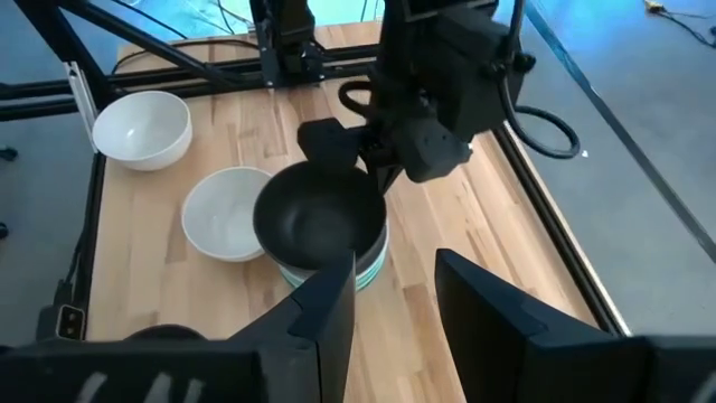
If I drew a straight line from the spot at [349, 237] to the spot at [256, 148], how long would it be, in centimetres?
32.6 cm.

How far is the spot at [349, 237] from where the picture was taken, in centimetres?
45.8 cm.

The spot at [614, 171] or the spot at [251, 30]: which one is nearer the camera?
The spot at [251, 30].

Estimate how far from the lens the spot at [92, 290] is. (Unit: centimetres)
53.5 cm.

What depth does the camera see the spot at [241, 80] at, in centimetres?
74.2 cm.

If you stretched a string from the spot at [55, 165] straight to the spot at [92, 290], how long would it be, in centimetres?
147.6 cm.

